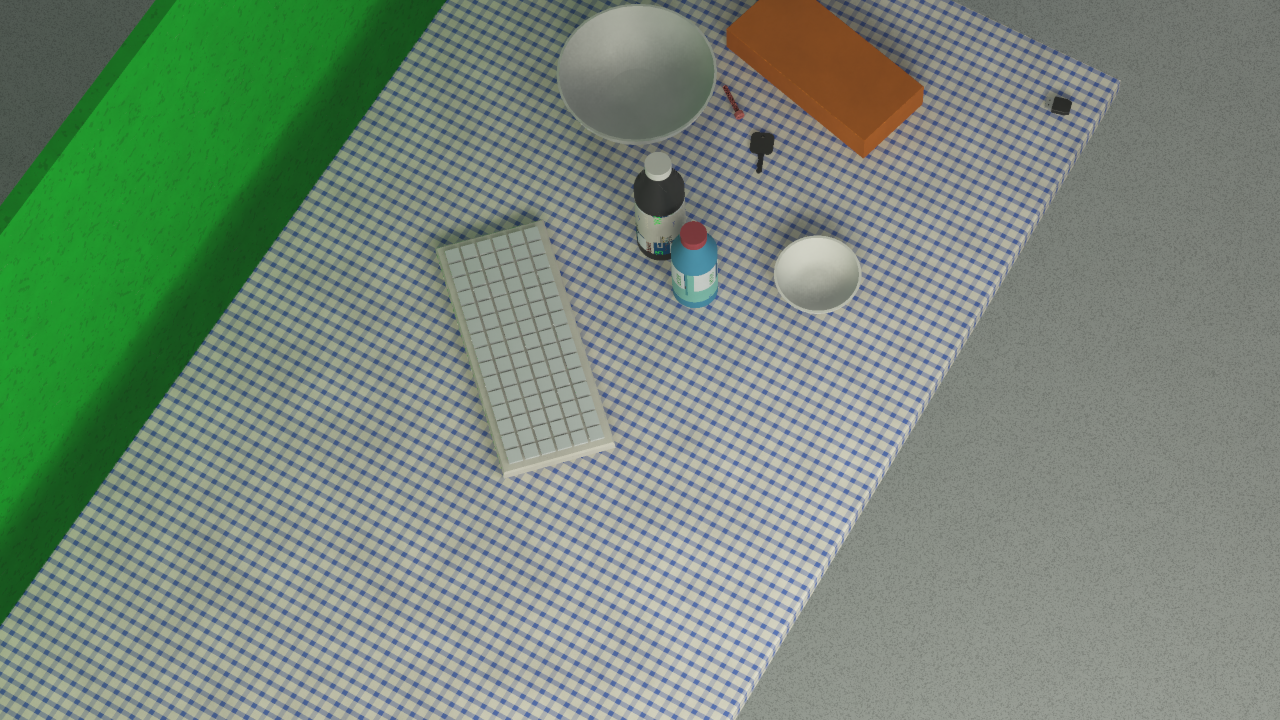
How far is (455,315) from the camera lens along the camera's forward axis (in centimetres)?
406.2

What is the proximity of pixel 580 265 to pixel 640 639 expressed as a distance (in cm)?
47.1

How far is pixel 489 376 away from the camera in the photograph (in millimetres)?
4024

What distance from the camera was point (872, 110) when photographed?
13.555 feet

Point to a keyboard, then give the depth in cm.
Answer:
(524,349), 403.8 cm

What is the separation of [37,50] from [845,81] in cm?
139.2

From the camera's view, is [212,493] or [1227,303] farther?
[1227,303]

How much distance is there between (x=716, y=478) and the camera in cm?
397.4

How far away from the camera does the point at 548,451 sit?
3.976 metres

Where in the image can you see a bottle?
[658,206]

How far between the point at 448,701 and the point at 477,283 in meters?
0.506

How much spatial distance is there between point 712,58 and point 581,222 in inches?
9.74

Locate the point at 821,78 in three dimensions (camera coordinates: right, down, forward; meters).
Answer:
(0.213, -0.330, 4.153)

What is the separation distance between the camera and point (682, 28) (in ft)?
13.729

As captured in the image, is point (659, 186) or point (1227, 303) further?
point (1227, 303)

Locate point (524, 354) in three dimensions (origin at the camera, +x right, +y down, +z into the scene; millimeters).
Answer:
(-131, -6, 4031)

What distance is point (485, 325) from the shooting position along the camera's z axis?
13.285 feet

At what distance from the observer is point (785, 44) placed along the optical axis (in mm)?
4175

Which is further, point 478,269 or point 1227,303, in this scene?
point 1227,303
